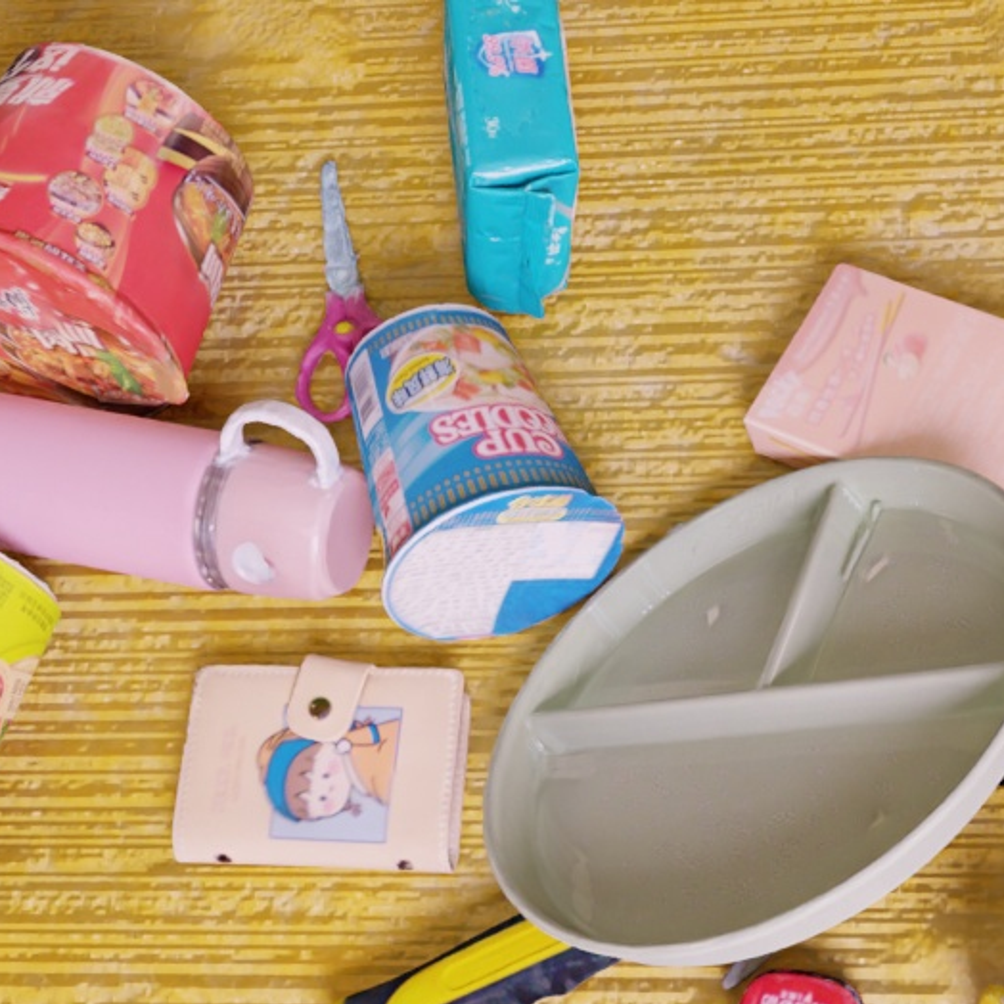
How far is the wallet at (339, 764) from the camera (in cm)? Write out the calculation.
Edge pixels: (179, 767), (465, 767)
Real size parallel to the image plane ≈ 11.5 cm
Apparent size = 465 - 179 = 286 px
Focal length ≈ 1760 px
Depth = focal length * real size / apparent size = 1760 * 11.5 / 286 = 70.8 cm
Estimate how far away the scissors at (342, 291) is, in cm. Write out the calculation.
Edge pixels: (334, 162), (305, 409)
Real size parallel to the image plane ≈ 11.0 cm
Apparent size = sqrt((334 - 305)^2 + (409 - 162)^2) = 249 px
Depth = focal length * real size / apparent size = 1760 * 11.0 / 249 = 77.8 cm
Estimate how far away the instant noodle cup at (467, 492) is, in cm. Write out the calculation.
Edge pixels: (457, 304), (514, 633)
Real size parallel to the image plane ≈ 13.4 cm
Apparent size = sqrt((514 - 457)^2 + (633 - 304)^2) = 334 px
Depth = focal length * real size / apparent size = 1760 * 13.4 / 334 = 70.6 cm
